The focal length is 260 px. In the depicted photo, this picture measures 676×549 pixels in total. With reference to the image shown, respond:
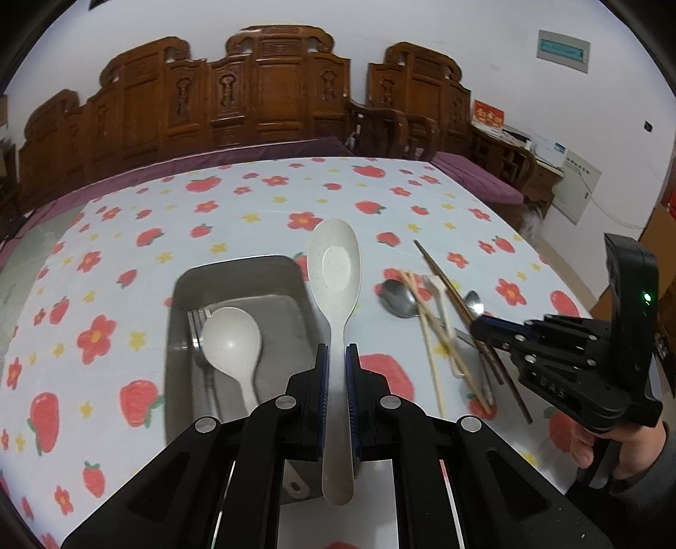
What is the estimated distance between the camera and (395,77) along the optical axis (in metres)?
1.035

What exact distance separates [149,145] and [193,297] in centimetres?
121.5

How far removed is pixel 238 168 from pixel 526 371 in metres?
0.643

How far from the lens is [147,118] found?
793mm

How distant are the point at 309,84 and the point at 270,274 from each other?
3.960 feet

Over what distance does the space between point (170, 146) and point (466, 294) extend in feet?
4.365

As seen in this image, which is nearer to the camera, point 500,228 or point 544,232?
point 500,228

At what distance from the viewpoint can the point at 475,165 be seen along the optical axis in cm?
119.3

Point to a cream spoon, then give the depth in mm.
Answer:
(233, 342), 211 mm

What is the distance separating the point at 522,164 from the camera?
3.238 feet

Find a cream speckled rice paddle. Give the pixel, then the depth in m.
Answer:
(336, 270), 0.153 m

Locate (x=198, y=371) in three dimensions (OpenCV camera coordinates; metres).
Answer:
(-0.128, 0.077, 0.206)

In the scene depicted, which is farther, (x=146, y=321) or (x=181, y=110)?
(x=181, y=110)

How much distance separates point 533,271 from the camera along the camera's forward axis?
0.379 metres

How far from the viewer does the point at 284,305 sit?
0.272 meters

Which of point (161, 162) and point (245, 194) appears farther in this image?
point (161, 162)

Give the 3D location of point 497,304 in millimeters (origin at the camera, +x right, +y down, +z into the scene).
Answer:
(222, 23, 310)

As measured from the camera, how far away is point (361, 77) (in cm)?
103.8

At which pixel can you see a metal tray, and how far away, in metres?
(237, 270), 0.243 metres

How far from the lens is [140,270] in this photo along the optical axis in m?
0.287

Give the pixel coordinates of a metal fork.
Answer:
(199, 325)
